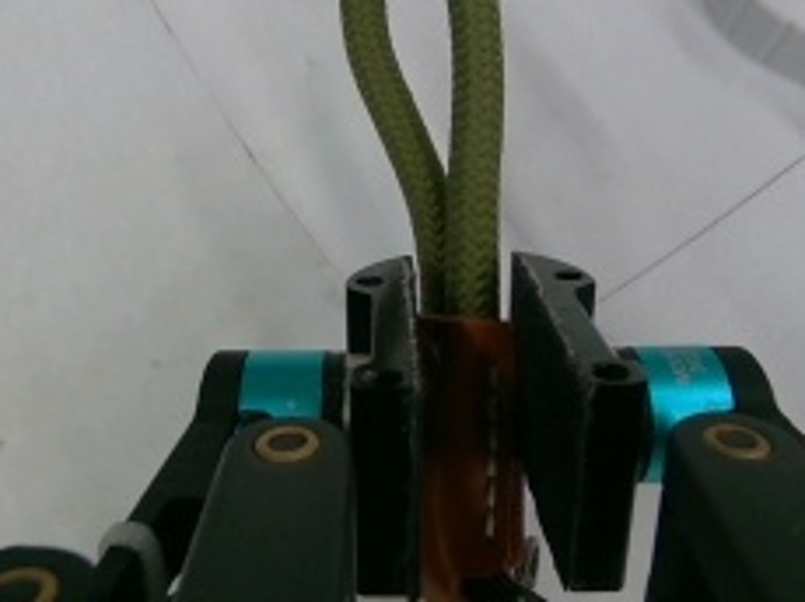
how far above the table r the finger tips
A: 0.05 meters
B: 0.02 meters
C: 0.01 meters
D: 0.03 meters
A: 0.05 meters
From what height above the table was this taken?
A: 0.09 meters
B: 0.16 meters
B: 0.16 meters
